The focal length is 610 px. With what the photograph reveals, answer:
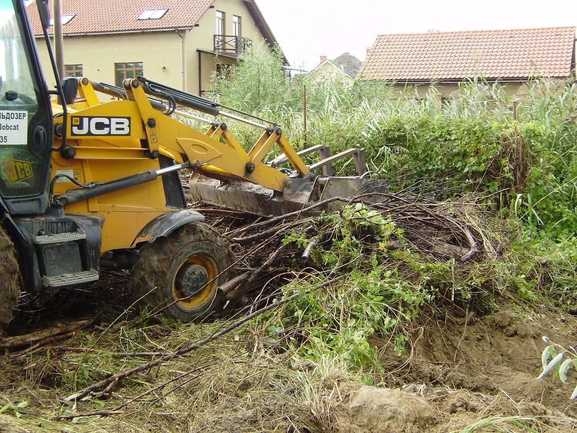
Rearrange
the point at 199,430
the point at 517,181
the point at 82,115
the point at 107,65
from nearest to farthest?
the point at 199,430
the point at 82,115
the point at 517,181
the point at 107,65

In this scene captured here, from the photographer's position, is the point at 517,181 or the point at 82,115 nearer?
the point at 82,115

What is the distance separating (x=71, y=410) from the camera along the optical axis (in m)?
3.62

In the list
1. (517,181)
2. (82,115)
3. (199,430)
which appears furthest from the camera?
(517,181)

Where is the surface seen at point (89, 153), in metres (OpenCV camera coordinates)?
(-1.57, -0.50, 4.86)

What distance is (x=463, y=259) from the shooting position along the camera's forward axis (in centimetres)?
539

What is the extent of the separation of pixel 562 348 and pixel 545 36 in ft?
81.6

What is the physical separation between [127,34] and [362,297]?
28.5 meters

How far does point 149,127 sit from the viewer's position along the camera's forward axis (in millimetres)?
5156

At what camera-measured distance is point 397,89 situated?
23.4m

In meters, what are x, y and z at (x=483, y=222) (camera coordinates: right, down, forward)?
(2.02, 0.06, 6.36)

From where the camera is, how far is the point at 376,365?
13.2 feet

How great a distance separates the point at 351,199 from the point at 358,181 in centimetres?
95

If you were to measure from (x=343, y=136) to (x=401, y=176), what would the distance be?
1.76 metres

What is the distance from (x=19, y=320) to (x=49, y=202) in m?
1.16

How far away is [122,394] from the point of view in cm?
386

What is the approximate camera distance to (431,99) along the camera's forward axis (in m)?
10.5

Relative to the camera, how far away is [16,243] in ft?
14.0

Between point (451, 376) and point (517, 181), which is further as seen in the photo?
point (517, 181)

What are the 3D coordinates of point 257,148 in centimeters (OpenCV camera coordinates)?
(-32, -69, 620)

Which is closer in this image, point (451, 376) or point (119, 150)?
point (451, 376)

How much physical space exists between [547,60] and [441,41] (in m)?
4.68

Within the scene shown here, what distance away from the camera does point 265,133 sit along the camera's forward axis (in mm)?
6293
